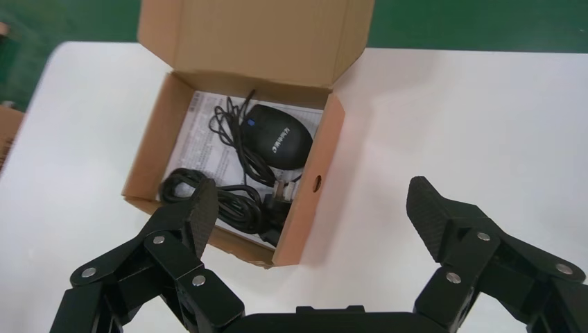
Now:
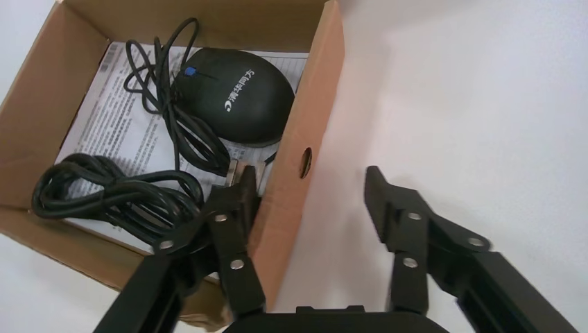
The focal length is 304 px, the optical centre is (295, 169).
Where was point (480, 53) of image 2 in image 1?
[424, 117]
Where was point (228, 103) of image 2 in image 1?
[274, 148]
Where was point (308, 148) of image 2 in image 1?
[319, 175]
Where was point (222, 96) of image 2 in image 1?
[270, 143]
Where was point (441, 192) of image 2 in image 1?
[395, 200]
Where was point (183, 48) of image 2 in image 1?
[243, 100]
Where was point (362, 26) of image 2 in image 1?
[357, 93]
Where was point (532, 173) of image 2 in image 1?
[445, 192]
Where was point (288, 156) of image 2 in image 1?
[307, 180]
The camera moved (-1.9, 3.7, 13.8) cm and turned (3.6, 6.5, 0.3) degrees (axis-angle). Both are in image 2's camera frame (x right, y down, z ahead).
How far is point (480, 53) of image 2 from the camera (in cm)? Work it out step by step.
Match in image 1: (424, 117)
Lens distortion: small
With the camera's turn undone = (424, 117) rotated by (-3.6, -6.5, -0.3) degrees = (384, 138)
Shift in x = 384 - 480 = -96 px
Pixels from centre = 384 - 295 = 89 px
Depth = (focal length * move right - pixels from centre * move ahead) / shift = (304 * (-1.9) - 89 * 13.8) / (-96) = (-577.6 - 1228.2) / (-96) = -1805.8 / (-96) = 18.8 cm
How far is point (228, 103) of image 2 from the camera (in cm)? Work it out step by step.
Match in image 1: (274, 148)
Lens distortion: small
With the camera's turn undone = (274, 148) rotated by (-3.6, -6.5, -0.3) degrees = (239, 167)
Shift in y = 167 - 103 = 64 px
Pixels from centre = 167 - 169 = -2 px
Depth = (focal length * move down - pixels from centre * move ahead) / shift = (304 * 3.7 - (-2) * 13.8) / 64 = (1124.8 - (-27.6)) / 64 = 1152.4 / 64 = 18.0 cm
